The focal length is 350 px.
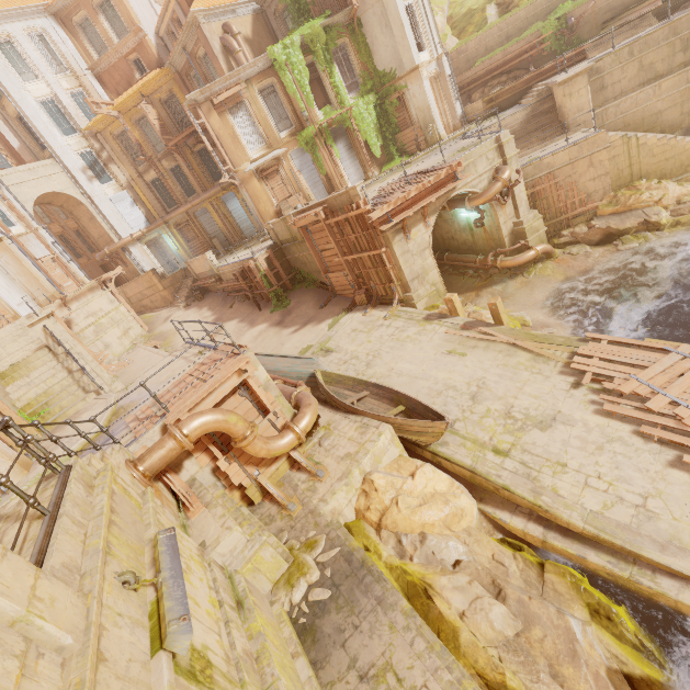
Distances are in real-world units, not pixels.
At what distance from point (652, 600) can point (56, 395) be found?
16.9 meters

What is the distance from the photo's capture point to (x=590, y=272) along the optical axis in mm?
15968

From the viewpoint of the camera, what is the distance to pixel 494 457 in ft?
30.1

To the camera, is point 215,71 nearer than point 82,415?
No

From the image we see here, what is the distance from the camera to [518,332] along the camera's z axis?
1250 cm

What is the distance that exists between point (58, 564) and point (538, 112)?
25.1 m

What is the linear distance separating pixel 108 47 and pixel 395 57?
22.9 m

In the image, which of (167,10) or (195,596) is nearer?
(195,596)

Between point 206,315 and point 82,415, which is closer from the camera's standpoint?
point 82,415

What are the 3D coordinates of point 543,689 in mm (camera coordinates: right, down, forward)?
(3086, 5353, 5480)

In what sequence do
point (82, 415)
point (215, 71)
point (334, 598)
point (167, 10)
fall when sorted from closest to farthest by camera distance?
point (334, 598) → point (82, 415) → point (215, 71) → point (167, 10)

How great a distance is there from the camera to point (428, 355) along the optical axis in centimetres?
1313

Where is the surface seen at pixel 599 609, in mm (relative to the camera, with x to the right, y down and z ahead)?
(4833, 5019, 6687)

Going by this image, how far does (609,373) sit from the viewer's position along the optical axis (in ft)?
32.0

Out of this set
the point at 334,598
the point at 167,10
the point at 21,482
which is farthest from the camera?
the point at 167,10

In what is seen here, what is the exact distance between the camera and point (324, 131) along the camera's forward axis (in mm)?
23134

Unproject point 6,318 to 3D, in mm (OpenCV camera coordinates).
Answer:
(-22952, -1791, 23790)

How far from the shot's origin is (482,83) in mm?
24519

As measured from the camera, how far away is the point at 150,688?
3084 mm

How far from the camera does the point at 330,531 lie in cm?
761

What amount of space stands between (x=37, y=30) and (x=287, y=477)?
38.0m

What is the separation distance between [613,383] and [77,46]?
1614 inches

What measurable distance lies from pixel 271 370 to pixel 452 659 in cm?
1053
